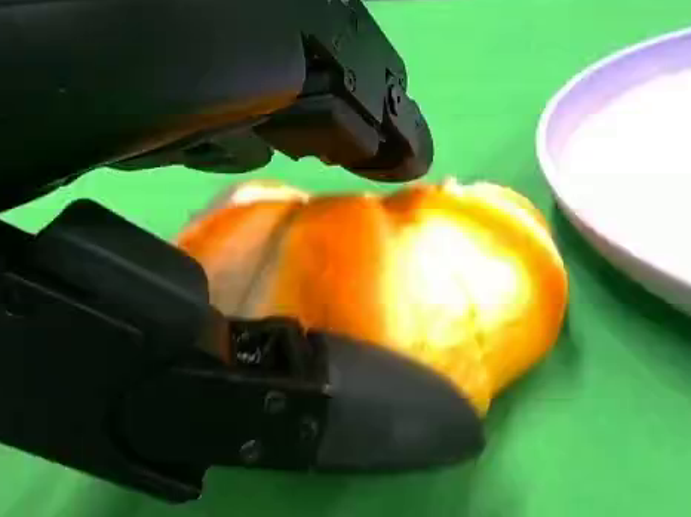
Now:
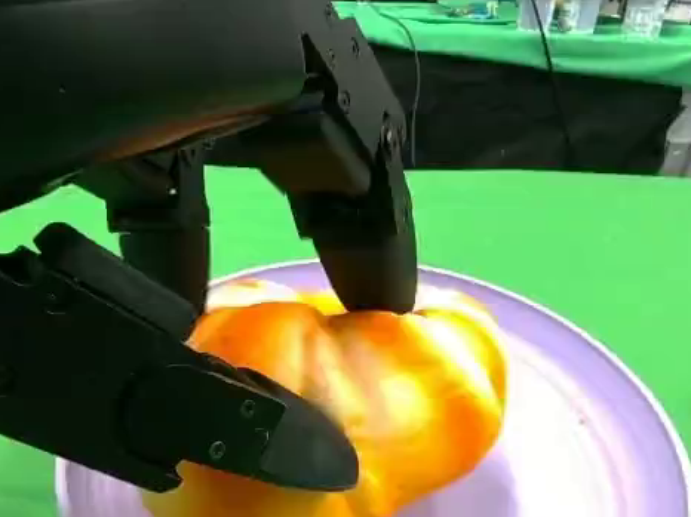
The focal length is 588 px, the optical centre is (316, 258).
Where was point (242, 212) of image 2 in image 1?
[583, 17]
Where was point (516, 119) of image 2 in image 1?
out of view
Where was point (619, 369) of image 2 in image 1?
out of view
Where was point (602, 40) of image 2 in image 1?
out of view
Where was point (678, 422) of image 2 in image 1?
out of view
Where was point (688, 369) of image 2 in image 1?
out of view
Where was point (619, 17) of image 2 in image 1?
out of view
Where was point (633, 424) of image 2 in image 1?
out of view
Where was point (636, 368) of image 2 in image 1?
out of view
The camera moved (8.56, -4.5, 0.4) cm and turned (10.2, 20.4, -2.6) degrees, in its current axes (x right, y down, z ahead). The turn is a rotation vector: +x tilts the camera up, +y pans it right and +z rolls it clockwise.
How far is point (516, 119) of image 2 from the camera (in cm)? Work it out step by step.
In image 1: out of view, so can't triangulate
Depth ≈ 82.4 cm
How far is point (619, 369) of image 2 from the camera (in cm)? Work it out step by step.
In image 1: out of view, so can't triangulate
Depth ≈ 21.7 cm
